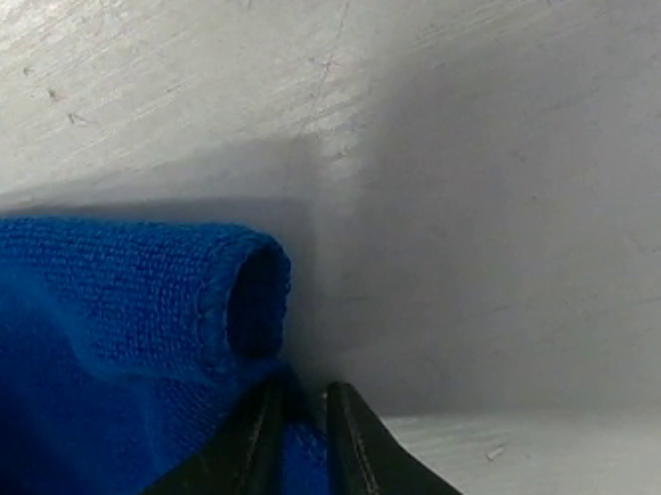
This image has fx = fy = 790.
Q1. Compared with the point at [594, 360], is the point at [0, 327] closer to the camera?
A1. nope

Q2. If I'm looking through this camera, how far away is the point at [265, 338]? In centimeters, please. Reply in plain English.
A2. Estimated at 13.4 cm.

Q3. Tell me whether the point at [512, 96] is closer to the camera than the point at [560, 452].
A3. yep

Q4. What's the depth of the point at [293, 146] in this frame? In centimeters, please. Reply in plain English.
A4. 12.2 cm or so.

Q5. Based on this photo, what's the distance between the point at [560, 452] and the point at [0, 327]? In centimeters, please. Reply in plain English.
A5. It's about 10.8 cm.

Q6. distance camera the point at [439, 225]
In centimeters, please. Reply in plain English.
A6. It's roughly 12.3 cm from the lens.

